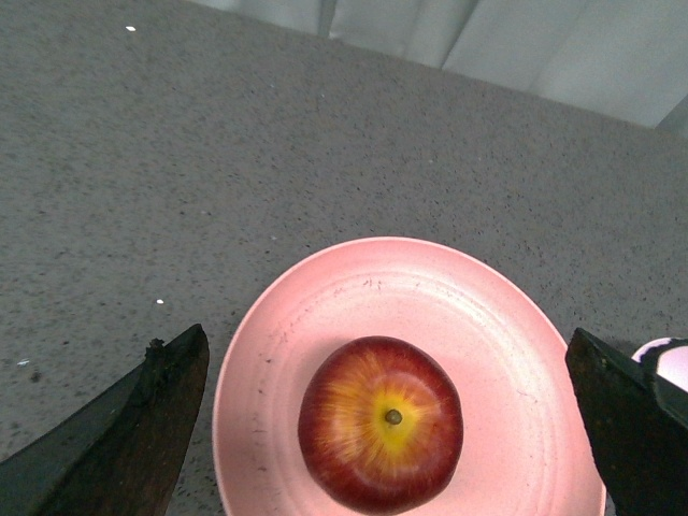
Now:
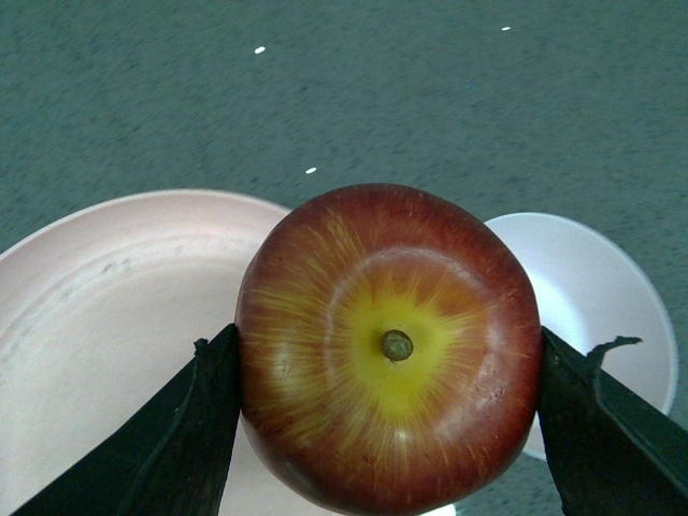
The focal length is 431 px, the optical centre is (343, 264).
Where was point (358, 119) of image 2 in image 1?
[547, 232]
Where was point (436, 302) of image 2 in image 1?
moved
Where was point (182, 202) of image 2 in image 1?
[435, 253]
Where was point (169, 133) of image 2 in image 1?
[411, 199]
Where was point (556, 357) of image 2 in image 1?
on the gripper
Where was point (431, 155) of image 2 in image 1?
[599, 277]
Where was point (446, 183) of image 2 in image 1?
[610, 302]
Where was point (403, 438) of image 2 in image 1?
moved
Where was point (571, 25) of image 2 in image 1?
out of view
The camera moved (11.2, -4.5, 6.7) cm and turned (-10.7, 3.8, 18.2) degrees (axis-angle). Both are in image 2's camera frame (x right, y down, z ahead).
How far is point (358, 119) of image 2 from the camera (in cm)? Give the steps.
Same point in image 1: (547, 232)
Lens distortion: small
Without the rotation = (547, 232) rotated by (10.7, -3.8, -18.2) degrees = (489, 93)
Disparity in x = 489 − 358 = 131 px
Pixels from centre = 489 − 343 = 146 px
Depth = (focal length × move right − pixels from centre × move ahead) ÷ disparity = (431 × 11.2 − 146 × 6.7) ÷ 131 = (4827.2 − 978.2) ÷ 131 = 3849 ÷ 131 = 29.4 cm
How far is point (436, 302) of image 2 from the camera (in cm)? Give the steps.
Same point in image 1: it moved, so can't triangulate
Depth ≈ 8.9 cm
